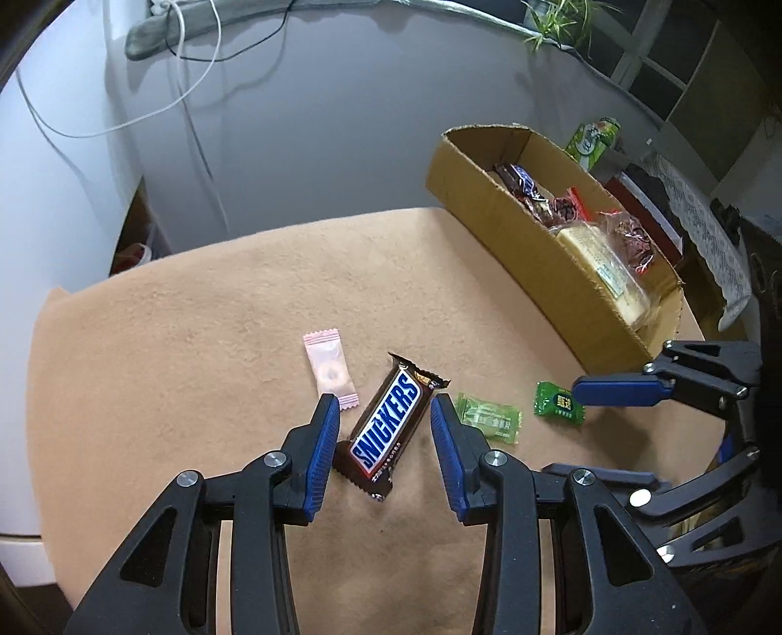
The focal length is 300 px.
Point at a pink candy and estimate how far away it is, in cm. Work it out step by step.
Pixel: (330, 370)
Edge pixels: (318, 331), (342, 409)
Size in pixels = sqrt((342 - 318)^2 + (409 - 331)^2) = 82 px
True size ≈ 4.9 cm
Distance = focal length * true size / size in pixels = 300 * 4.9 / 82 = 17.9 cm
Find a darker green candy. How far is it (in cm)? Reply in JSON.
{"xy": [558, 402], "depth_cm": 18.3}
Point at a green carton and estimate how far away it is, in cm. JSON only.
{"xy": [593, 142], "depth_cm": 57.7}
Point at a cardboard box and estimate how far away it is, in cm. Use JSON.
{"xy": [513, 229], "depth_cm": 19.8}
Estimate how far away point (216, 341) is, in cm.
16.8
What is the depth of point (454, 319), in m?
0.204
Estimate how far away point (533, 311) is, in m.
0.221
